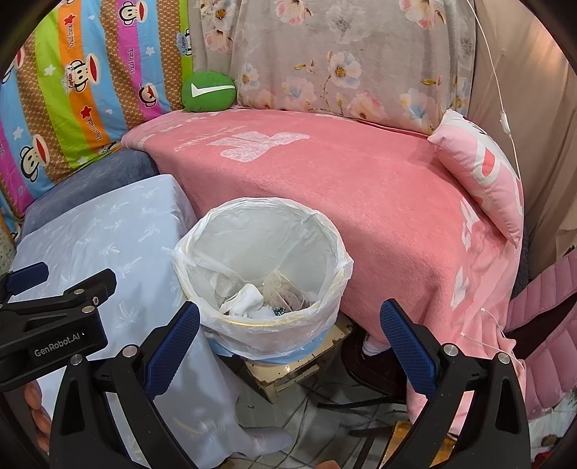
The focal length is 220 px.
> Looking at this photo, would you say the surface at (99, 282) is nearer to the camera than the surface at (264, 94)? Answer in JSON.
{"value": true}
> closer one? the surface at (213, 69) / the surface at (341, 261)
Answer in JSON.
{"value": "surface at (341, 261)"}
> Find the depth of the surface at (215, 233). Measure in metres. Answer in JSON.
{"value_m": 0.378}
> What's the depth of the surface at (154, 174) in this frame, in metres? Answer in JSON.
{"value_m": 0.813}
